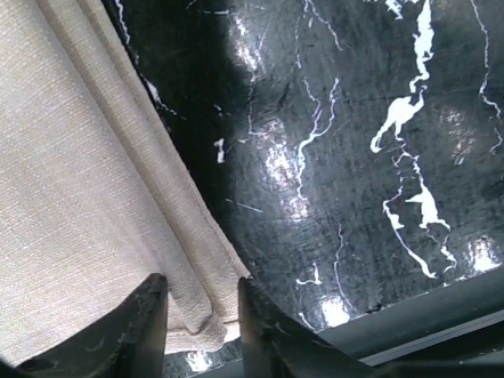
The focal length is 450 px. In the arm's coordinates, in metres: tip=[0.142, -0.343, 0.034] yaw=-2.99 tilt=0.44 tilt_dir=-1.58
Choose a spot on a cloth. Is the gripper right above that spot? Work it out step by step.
Cloth: at (19, 187)
Going straight down, the gripper lands at: (201, 261)
Error right in the image ≈ -0.062 m
Error up in the image ≈ 0.029 m
Image right, in the arm's axes = (cos(yaw), sin(yaw)) = (cos(-2.99), sin(-2.99)) = (-0.989, -0.151)
Image up, in the arm's axes = (-sin(yaw), cos(yaw)) = (0.151, -0.989)
Move = error right × image right + error up × image up = -0.062 × (-0.989, -0.151) + 0.029 × (0.151, -0.989) = (0.066, -0.019) m
New position = tip + move = (0.142, -0.343) + (0.066, -0.019) = (0.208, -0.362) m
Distance to move = √(0.066² + (-0.019)²) = 0.069 m
Lined up (within 0.02 m)? 0.069 ≥ 0.02, so no
